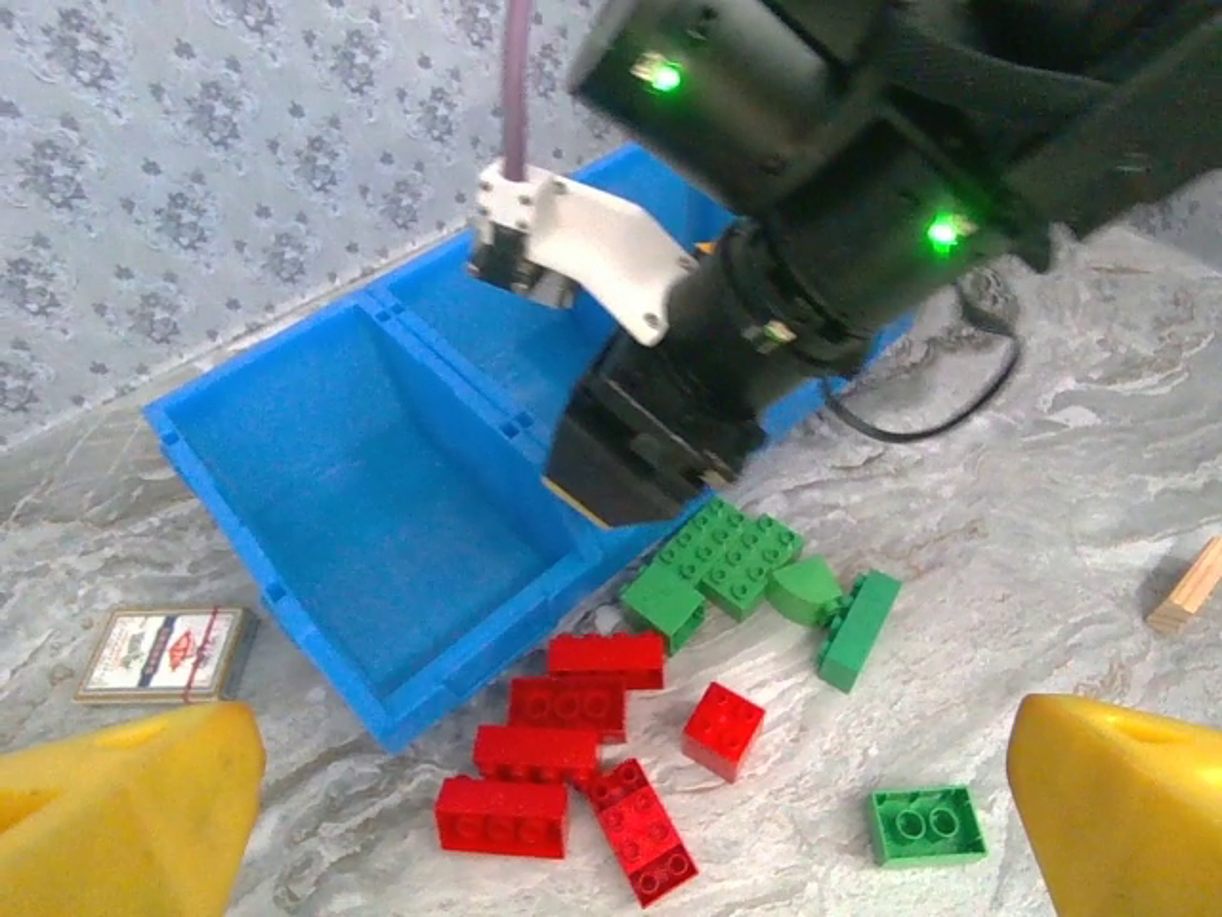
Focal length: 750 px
1. Sweeping a sheet leftward across the whole view, which ends up covered last: the small square red plastic brick located at (722,726) or the red lego located at (485,816)?
(A) the small square red plastic brick (B) the red lego
(B) the red lego
2. Mirror this picture across its vertical midline: is the blue tray located at (363,453) now right or left of centre?
(A) left (B) right
(B) right
3. Is the pixel column number of the blue tray located at (363,453) lower than that of the image's centre column?
(A) yes (B) no
(A) yes
4. Sliding the small square red plastic brick located at (722,726) straight sideways in the image until it meets the red lego located at (485,816), which direction would it travel: left or right?
(A) right (B) left
(B) left
